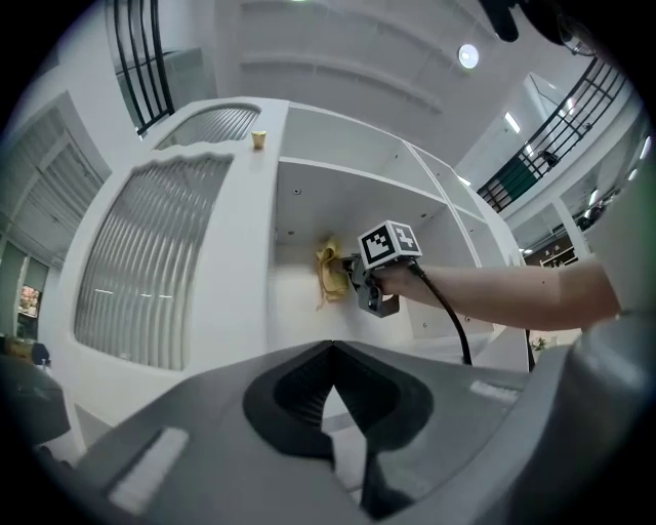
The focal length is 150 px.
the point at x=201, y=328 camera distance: 86 millimetres
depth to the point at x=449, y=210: 312 millimetres
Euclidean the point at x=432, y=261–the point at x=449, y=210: 139 millimetres
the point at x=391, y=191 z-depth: 275 millimetres
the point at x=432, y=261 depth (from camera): 369 millimetres
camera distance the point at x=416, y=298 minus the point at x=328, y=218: -86 millimetres
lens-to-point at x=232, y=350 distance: 88 millimetres
